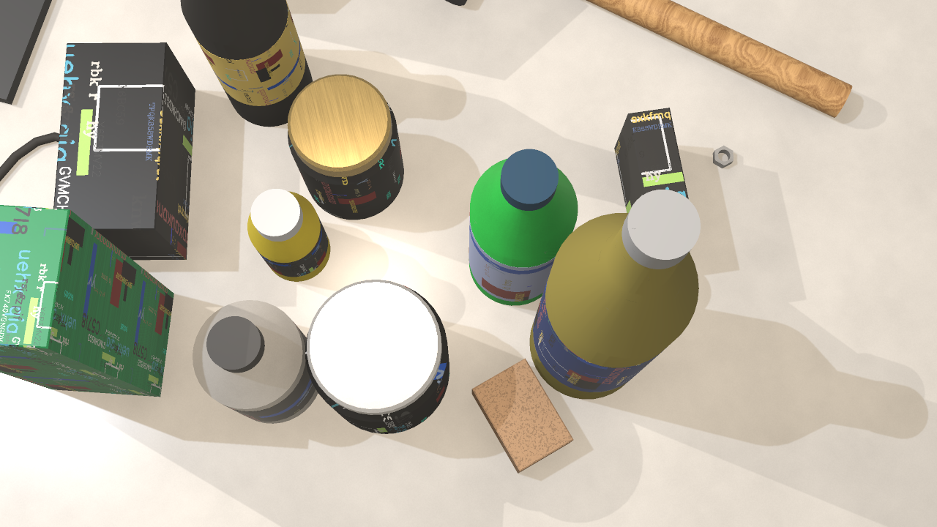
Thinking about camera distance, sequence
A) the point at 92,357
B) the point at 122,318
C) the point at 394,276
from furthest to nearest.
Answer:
the point at 394,276 → the point at 122,318 → the point at 92,357

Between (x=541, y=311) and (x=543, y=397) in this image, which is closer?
(x=541, y=311)

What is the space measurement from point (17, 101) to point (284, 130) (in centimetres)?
19.2

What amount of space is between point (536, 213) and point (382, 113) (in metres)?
0.134

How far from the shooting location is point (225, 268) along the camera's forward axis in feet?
2.487

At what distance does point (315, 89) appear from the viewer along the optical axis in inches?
26.60

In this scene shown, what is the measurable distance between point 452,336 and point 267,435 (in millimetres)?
139

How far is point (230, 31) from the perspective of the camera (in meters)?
0.640

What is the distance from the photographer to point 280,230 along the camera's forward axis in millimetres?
668

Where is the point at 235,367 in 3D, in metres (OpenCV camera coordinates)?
(-0.128, 0.057, 0.608)

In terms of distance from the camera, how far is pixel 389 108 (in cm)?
67.5

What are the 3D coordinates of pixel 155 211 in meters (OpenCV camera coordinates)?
(-0.194, -0.032, 0.685)

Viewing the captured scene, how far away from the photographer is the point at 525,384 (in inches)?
28.05

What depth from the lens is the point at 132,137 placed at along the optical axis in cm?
69.6

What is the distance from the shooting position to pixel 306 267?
2.383 feet

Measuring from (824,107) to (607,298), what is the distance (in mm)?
329

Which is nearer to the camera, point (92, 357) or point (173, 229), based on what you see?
point (92, 357)

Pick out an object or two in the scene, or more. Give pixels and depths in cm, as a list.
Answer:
- box (127, 146): 69.4 cm
- nut (725, 151): 77.5 cm
